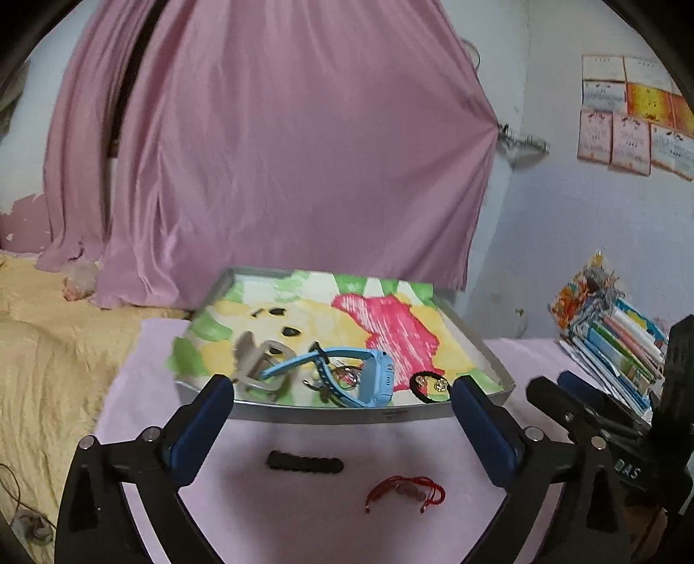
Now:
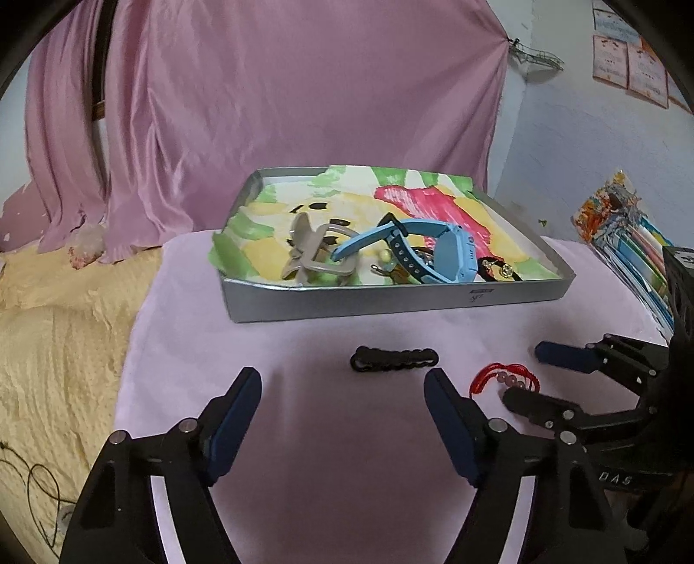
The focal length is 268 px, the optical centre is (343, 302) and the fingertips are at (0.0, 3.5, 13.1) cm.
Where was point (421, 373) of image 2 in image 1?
[324, 478]
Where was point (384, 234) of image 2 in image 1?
[310, 360]
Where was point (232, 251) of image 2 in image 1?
[190, 354]
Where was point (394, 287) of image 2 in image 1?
[307, 409]
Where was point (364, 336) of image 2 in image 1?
[283, 441]
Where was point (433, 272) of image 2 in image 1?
[349, 395]
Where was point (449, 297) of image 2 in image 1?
[362, 417]
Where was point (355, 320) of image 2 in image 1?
[279, 426]
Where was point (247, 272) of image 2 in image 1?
[200, 373]
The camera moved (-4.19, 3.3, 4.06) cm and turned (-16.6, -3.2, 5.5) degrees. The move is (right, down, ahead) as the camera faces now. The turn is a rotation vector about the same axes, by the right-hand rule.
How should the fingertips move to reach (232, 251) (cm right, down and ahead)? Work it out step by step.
Match in image 1: (190, 354)
Lens distortion: too large to triangulate
Estimated depth ≈ 17.9 cm
Right of the camera ≈ -8.0 cm
Down from the camera ≈ -3.7 cm
From the fingertips = (right, down, depth) - fingertips = (-8.0, -3.7, 17.9) - (0.0, 3.5, 13.1) = (-8.0, -7.2, 4.8) cm
Between the fingers? no
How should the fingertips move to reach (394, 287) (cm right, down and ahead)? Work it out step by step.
Match in image 1: (307, 409)
Lens distortion: small
With the camera's turn undone = (307, 409) rotated by (16.6, 3.2, -5.5) degrees = (330, 328)
Disparity in x = 330 - 394 = -64 px
Pixels from centre = 330 - 343 = -13 px
Depth = (focal length * move right - pixels from centre * move ahead) / disparity = (268 * (-4.19) - (-13) * 4.06) / (-64) = (-1122.92 - (-52.78)) / (-64) = -1070.14 / (-64) = 16.7 cm
Right of the camera = (x - centre x) * depth / focal length = (394 - 343) * 16.7 / 268 = 3.2 cm
Down from the camera = (y - centre y) * depth / focal length = (287 - 302) * 16.7 / 268 = -0.9 cm
From the fingertips = (right, down, depth) - fingertips = (3.2, -0.9, 16.7) - (0.0, 3.5, 13.1) = (3.2, -4.4, 3.6) cm
Between the fingers? no
